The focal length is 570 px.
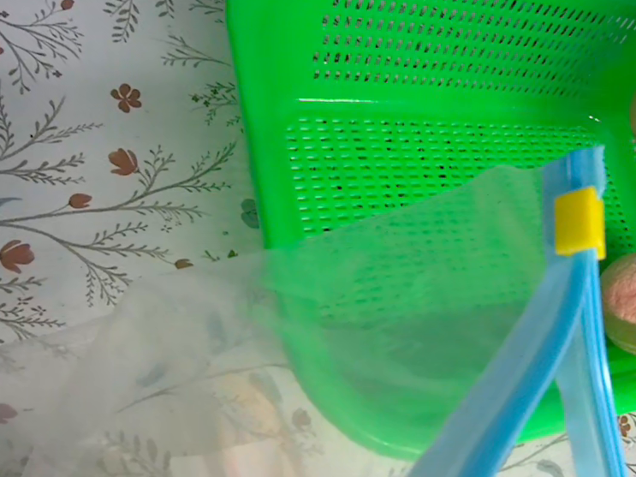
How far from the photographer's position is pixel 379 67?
0.389 meters

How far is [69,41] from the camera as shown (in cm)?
36.9

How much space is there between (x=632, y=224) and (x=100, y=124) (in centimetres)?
38.9

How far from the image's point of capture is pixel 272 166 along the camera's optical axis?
26.2cm

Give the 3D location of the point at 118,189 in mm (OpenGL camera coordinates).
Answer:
(-108, 22, -342)

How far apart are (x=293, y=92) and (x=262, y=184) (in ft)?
0.456

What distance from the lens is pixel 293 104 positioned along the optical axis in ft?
1.266

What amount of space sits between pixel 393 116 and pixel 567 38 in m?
0.131

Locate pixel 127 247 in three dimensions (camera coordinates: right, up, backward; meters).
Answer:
(-0.101, -0.007, -0.331)

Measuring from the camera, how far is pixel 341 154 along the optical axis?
0.387m

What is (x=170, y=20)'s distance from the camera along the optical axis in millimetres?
396

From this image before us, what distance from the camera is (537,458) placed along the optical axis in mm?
354

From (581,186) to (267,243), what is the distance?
16.6cm

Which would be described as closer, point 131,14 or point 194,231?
point 194,231

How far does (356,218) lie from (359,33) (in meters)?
0.103

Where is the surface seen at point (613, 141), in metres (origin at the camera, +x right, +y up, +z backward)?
(0.249, 0.075, -0.470)

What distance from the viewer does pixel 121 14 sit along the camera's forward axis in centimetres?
38.6

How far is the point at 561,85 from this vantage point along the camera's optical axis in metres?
0.441

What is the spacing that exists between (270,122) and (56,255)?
5.33 inches
